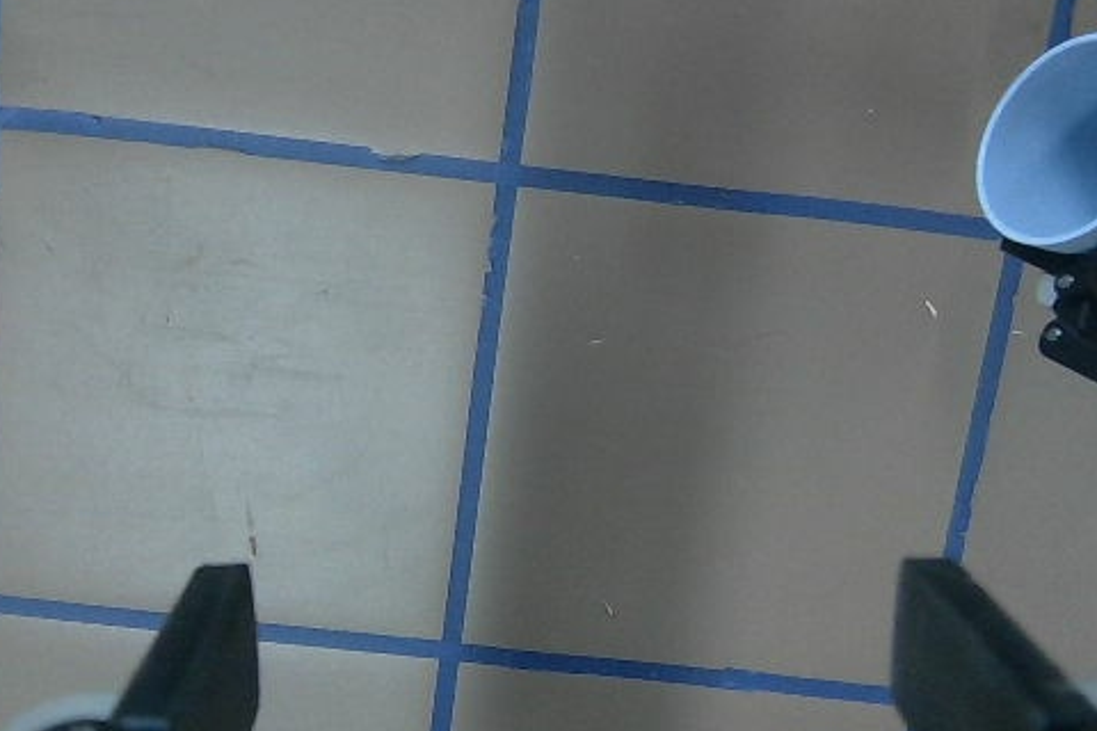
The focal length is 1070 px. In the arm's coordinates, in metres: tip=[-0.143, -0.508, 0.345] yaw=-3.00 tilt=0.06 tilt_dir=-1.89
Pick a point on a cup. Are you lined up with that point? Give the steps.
Cup: at (1075, 124)
Where the gripper would land: (518, 296)
Error right in the picture ≈ 0.190 m
Error up in the picture ≈ 0.073 m
Picture right, in the arm's axes = (cos(yaw), sin(yaw)) = (cos(-3.00), sin(-3.00)) = (-0.990, -0.141)
Picture up, in the arm's axes = (-sin(yaw), cos(yaw)) = (0.141, -0.990)
Move = error right × picture right + error up × picture up = 0.190 × (-0.990, -0.141) + 0.073 × (0.141, -0.990) = (-0.178, -0.099) m
Target = tip + move = (-0.143, -0.508) + (-0.178, -0.099) = (-0.321, -0.607) m
Length of the move = √((-0.178)² + (-0.099)²) = 0.204 m
Lined up (within 0.02 m)? 0.204 ≥ 0.02, so no
